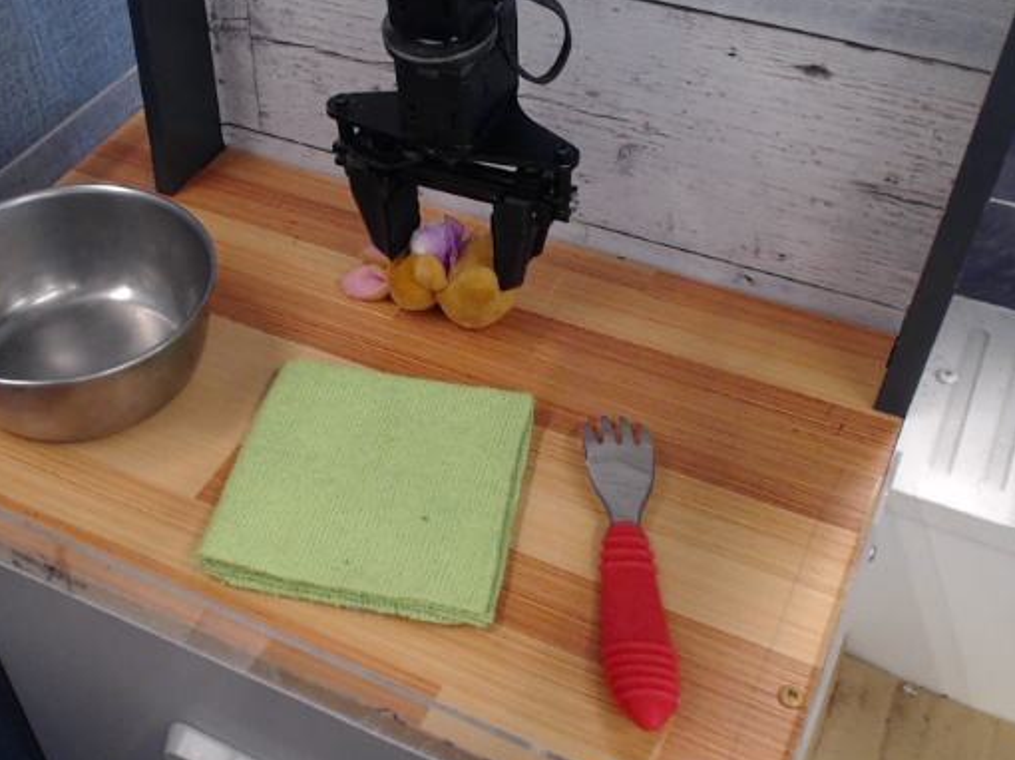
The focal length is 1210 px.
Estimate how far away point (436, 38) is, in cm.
41.0
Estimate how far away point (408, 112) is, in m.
0.442
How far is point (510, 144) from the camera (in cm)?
44.5
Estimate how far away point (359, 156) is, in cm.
47.2
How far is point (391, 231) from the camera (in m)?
0.498
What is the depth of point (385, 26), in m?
0.422
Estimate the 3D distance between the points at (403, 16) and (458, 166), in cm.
7.4
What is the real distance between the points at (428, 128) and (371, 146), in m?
0.037
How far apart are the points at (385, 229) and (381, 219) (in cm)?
0.6
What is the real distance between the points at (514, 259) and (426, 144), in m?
0.057
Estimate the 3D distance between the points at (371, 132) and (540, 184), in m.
0.073
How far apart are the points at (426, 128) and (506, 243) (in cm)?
5.5
